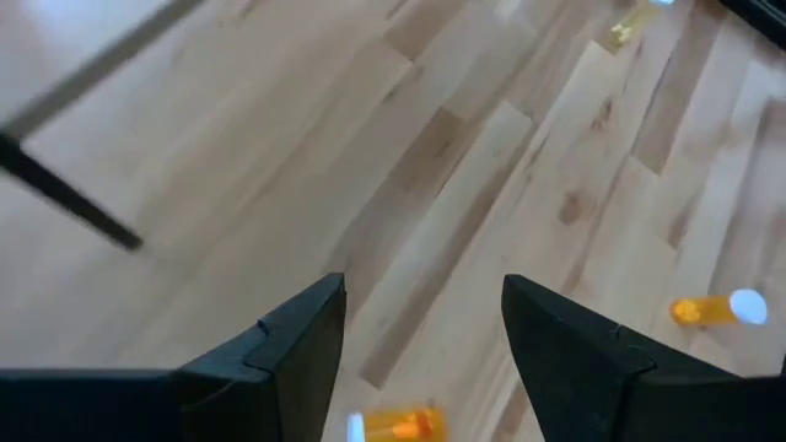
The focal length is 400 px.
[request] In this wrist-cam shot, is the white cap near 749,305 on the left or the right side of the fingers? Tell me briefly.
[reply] Right, no doubt.
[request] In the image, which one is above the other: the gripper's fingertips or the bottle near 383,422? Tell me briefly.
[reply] In the image, the gripper's fingertips are above the bottle near 383,422.
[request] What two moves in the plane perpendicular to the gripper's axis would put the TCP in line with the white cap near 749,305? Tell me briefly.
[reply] Move 26.4 cm right and 10.8 cm down.
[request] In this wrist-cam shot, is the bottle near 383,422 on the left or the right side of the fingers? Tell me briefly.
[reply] Left, no doubt.
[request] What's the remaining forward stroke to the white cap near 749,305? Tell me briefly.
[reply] Around 17.0 cm forward.
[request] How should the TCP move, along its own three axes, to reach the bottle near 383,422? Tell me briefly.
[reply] Shift 1.9 cm left, 17.1 cm down and 11.8 cm forward.
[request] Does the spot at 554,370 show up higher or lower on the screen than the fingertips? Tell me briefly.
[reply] In the photo, the spot at 554,370 appears lower than the fingertips.
